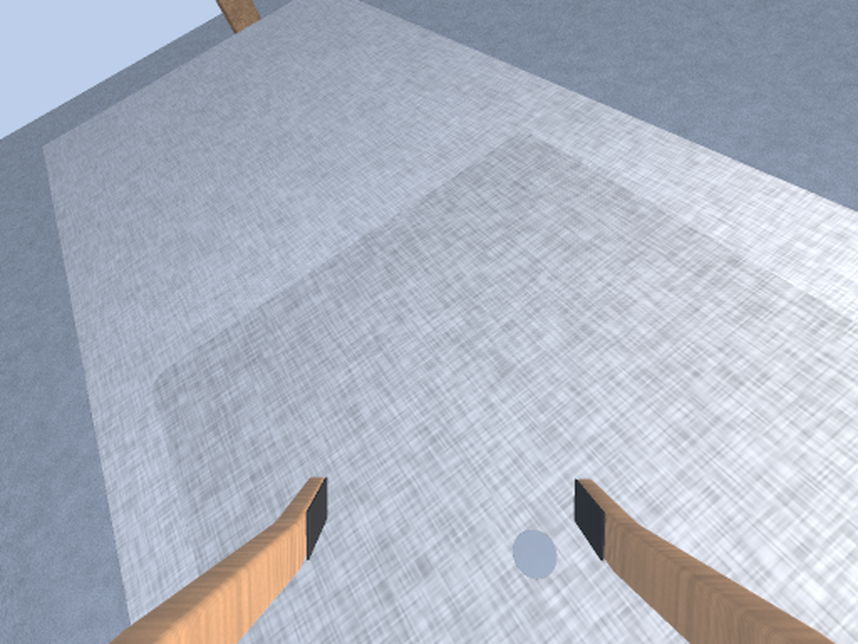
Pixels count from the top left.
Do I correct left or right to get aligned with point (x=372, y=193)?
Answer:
Left
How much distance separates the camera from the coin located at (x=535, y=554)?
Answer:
22.5 cm
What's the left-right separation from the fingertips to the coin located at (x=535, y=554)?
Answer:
Right by 5.0 cm
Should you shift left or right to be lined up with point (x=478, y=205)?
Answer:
Right
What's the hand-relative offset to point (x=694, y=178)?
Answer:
Right by 20.4 cm / up by 16.5 cm / forward by 19.1 cm
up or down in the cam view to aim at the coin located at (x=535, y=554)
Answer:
Down
